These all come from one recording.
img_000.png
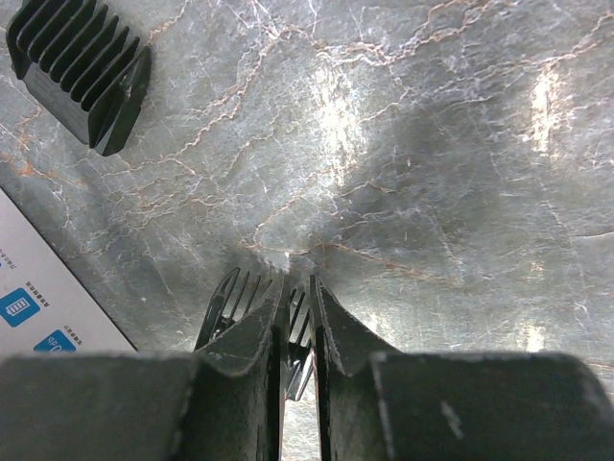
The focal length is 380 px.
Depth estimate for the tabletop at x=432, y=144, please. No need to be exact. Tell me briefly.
11 cm or so.

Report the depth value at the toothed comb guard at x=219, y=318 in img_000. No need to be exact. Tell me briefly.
That's 16 cm.

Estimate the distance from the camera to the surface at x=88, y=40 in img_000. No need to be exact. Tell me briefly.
About 13 cm.

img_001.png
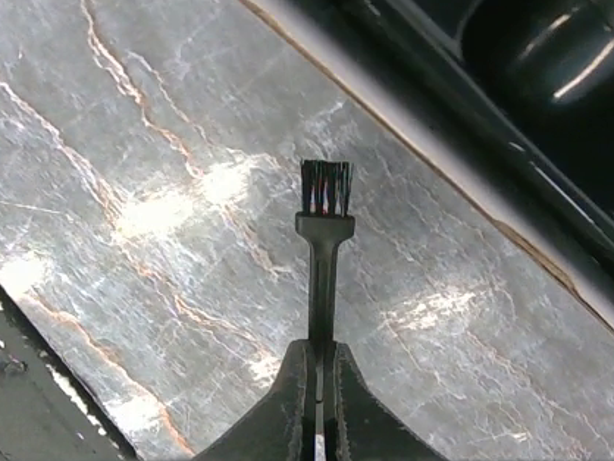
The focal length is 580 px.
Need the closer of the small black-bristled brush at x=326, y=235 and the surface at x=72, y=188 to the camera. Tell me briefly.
Looks like the small black-bristled brush at x=326, y=235.

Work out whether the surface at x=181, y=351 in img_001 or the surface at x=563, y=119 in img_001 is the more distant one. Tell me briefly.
That would be the surface at x=181, y=351 in img_001.

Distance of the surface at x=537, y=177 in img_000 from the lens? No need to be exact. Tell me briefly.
The surface at x=537, y=177 in img_000 sits about 10 cm away.

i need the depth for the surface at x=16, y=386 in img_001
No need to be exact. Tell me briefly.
Maybe 18 cm.

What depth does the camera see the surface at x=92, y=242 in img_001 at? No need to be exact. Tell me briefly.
Maybe 16 cm.

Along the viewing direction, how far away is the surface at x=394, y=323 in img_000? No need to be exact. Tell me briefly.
Around 15 cm.

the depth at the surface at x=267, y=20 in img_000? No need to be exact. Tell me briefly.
Its depth is about 11 cm.

